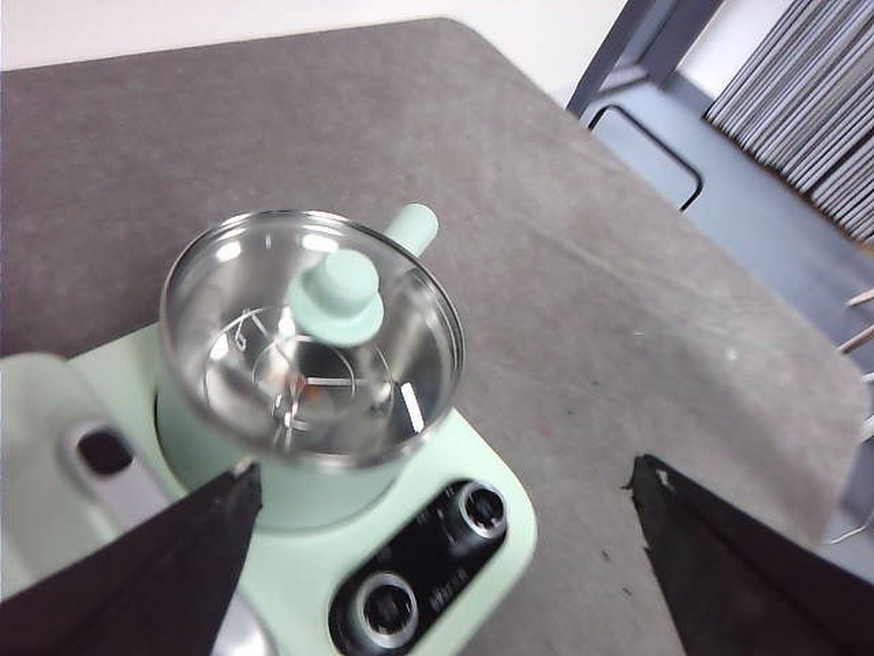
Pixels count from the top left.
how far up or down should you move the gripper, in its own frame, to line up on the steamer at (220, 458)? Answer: down: 8.7 centimeters
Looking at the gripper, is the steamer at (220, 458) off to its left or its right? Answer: left
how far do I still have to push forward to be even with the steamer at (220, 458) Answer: about 14.5 centimeters
